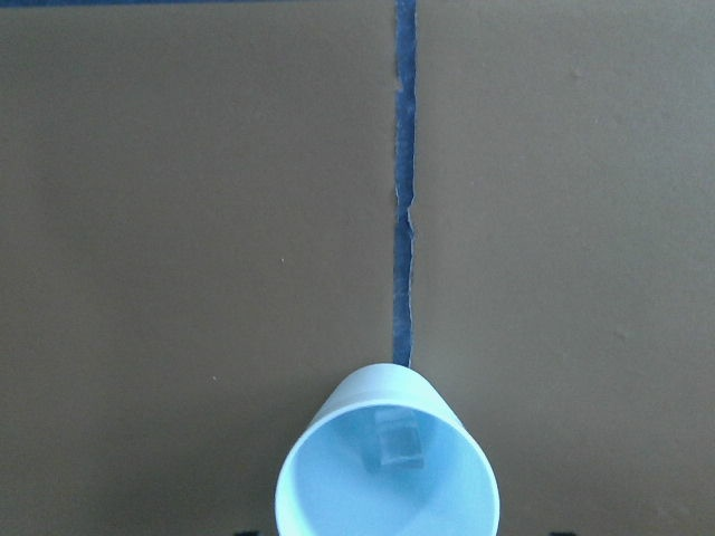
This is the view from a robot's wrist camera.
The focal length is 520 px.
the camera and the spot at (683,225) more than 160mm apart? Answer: yep
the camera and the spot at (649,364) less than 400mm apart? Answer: yep
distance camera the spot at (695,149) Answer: 242mm
